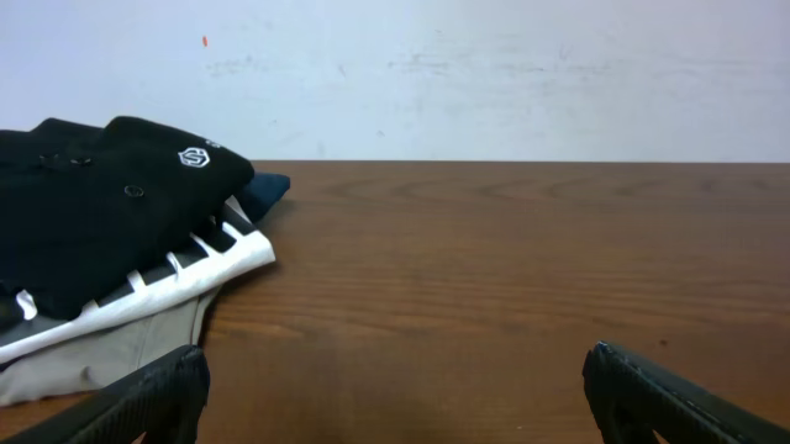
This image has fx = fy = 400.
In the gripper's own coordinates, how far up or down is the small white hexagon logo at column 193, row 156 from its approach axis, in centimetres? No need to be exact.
Move 3 cm down.
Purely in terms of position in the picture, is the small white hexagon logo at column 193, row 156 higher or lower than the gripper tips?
The small white hexagon logo at column 193, row 156 is higher in the picture.
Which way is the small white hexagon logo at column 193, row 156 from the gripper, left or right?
Left, I think.
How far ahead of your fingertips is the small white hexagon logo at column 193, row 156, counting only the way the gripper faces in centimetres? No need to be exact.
Roughly 26 cm ahead of the tips.
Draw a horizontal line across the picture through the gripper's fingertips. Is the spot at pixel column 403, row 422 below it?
Yes.
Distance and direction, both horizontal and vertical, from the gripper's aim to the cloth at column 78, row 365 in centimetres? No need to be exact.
Adjust 21 cm left and 12 cm down.
